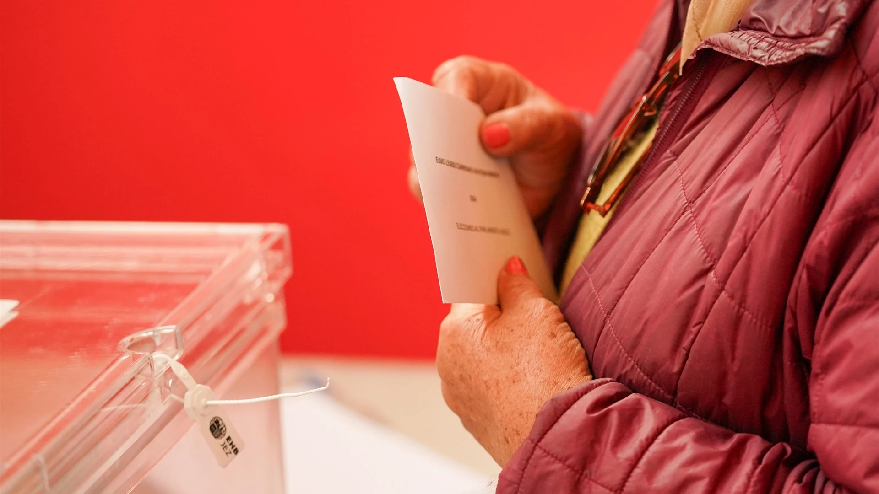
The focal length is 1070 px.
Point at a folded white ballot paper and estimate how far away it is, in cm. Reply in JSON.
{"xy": [468, 197], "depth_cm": 70.1}
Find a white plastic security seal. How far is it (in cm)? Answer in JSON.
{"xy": [215, 411], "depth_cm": 61.9}
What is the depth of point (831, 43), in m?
0.518
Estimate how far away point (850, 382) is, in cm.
49.4
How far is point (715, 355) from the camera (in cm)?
56.2
